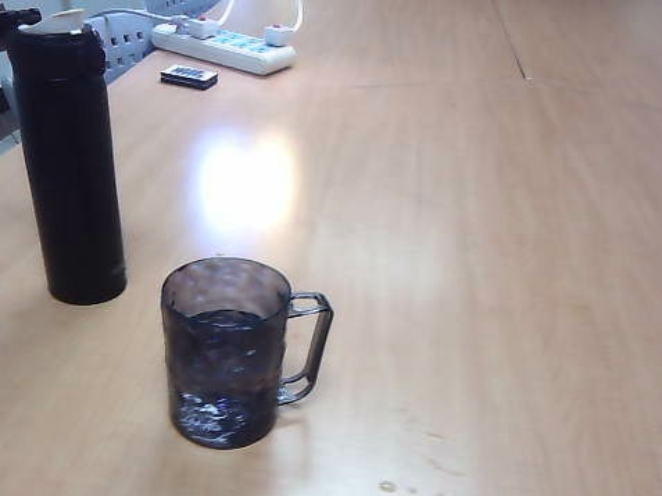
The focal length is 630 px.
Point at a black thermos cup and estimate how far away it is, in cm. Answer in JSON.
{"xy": [56, 65], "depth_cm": 41.8}
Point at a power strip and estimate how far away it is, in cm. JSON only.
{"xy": [232, 49], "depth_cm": 113.1}
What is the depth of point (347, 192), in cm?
73.2
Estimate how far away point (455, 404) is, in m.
0.442
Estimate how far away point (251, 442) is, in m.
0.402
